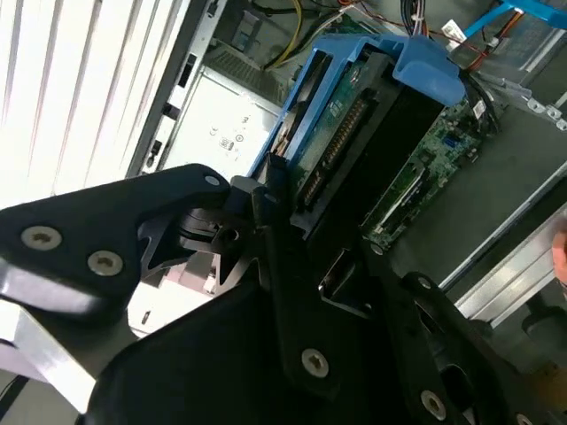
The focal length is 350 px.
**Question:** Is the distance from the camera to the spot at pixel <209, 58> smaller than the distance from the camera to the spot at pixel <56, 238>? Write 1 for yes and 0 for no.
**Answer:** 0

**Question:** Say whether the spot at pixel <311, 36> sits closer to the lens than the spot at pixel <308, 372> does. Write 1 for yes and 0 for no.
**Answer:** 0

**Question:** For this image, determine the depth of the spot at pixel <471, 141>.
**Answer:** That's 44.8 centimetres.

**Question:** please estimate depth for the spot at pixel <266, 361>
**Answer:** Depth: 6.8 centimetres.

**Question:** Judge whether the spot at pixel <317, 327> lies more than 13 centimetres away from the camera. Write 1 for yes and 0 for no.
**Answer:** 0

